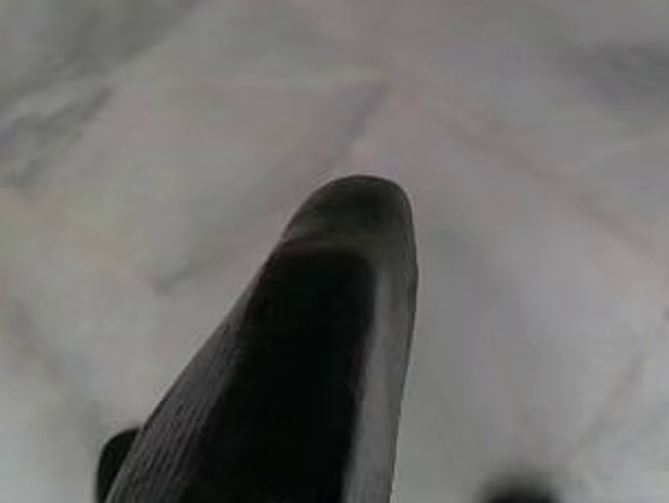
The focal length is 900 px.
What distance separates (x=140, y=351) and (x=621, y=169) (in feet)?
1.31

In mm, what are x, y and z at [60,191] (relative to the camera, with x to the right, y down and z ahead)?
(-230, -52, 794)

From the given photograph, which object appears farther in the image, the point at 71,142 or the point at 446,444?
the point at 71,142

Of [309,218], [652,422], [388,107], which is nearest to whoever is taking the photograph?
[309,218]

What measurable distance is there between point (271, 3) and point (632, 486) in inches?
19.34

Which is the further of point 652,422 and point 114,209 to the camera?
point 114,209

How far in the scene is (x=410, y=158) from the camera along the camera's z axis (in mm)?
711

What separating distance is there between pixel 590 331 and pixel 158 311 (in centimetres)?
33.6

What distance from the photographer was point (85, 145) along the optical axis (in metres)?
0.80

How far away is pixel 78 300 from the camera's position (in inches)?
29.99

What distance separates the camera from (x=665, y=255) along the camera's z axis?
64.1 centimetres

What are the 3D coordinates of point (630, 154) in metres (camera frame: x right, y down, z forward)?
(0.226, -0.073, 0.662)

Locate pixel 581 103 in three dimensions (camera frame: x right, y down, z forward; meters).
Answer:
(0.194, -0.116, 0.684)

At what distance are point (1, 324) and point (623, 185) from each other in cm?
51.5

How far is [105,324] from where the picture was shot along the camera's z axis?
0.75 meters

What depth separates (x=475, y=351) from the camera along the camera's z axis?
2.192ft

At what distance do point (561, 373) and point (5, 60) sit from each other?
0.56 meters

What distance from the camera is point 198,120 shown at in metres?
0.78

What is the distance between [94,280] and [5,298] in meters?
0.08

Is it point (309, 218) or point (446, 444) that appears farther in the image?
point (446, 444)

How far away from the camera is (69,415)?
74.4 cm

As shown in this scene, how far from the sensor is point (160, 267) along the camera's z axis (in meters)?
0.75

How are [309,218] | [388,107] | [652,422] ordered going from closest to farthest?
[309,218]
[652,422]
[388,107]
